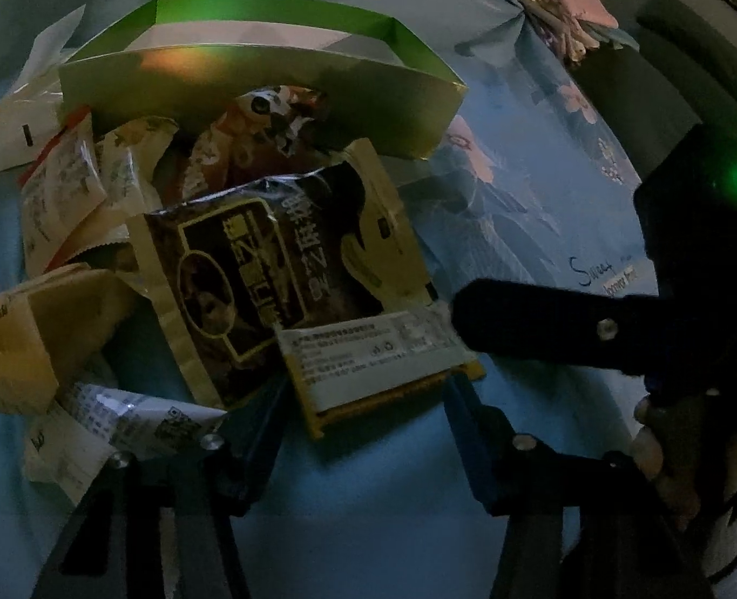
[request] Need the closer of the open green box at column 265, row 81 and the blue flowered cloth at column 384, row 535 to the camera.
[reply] Closer: the blue flowered cloth
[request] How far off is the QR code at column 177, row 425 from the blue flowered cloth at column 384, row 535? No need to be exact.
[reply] Estimated: 8 centimeters.
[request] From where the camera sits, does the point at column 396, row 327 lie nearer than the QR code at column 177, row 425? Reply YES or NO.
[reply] NO.
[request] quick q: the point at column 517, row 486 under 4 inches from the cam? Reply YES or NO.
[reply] YES.
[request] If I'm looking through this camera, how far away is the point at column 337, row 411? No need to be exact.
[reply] The camera is 12 centimeters from the point at column 337, row 411.
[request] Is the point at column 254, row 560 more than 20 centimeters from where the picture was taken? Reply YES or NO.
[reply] NO.
